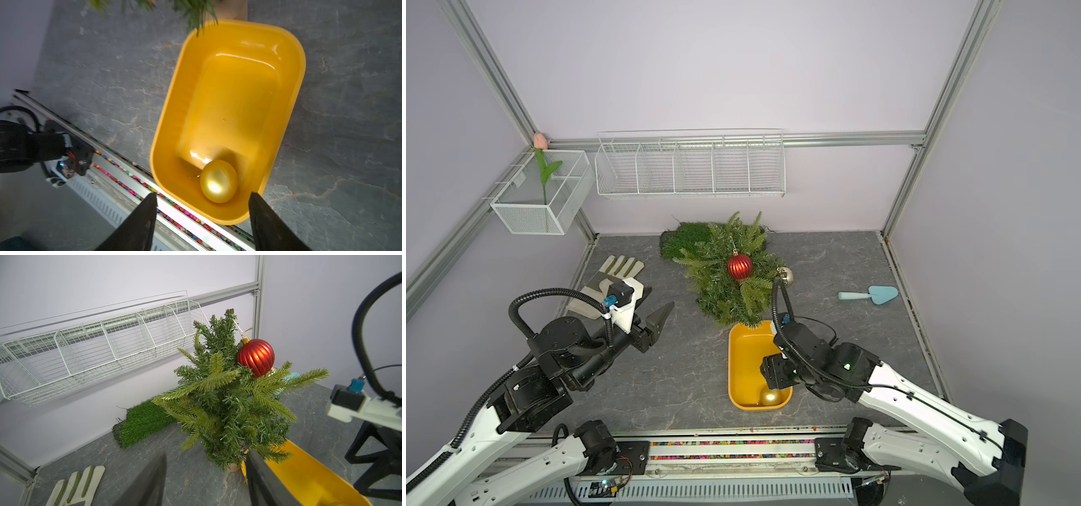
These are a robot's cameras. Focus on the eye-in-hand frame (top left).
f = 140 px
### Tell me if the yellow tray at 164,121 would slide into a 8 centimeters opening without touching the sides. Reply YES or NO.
NO

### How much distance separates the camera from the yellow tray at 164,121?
22.2 centimeters

